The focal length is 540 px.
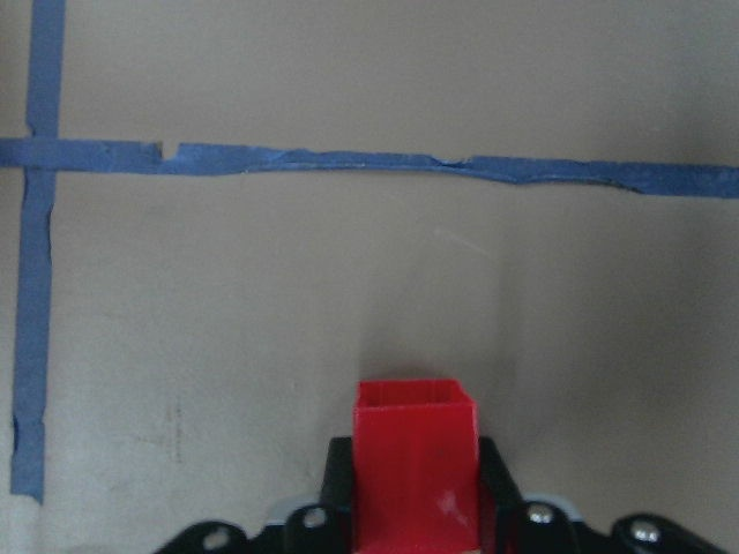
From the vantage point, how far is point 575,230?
166mm

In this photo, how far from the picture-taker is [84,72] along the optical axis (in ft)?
0.537

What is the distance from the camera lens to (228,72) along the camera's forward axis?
0.539 feet

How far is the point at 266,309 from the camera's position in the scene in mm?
164

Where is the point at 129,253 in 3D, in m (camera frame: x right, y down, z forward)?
(-0.074, -0.007, 0.164)

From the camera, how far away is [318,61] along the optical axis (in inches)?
6.49

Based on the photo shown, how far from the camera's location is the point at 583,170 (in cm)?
16.6

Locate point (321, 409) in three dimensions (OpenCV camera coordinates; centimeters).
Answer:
(-1.5, 4.0, 16.4)

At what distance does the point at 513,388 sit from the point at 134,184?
0.132 m

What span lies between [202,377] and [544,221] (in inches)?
4.54

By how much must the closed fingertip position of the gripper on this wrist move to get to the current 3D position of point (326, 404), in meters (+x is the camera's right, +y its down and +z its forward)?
(-0.026, -0.019, 0.004)

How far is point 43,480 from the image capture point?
0.163 m

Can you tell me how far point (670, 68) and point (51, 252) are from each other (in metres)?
0.199

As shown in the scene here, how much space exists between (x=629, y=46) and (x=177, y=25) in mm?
140

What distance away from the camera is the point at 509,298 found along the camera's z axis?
16.5cm

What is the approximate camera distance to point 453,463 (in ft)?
0.441

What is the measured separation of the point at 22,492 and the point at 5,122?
113 mm

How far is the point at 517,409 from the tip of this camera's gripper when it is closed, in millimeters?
38

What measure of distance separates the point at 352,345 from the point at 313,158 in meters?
0.059

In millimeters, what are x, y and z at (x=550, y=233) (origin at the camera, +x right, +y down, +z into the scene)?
(55, -13, 166)

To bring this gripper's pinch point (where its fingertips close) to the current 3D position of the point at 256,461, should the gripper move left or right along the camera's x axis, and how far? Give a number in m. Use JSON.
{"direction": "left", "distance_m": 0.047}

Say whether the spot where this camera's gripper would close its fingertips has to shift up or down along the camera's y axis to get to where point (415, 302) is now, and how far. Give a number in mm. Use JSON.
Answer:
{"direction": "up", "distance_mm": 50}
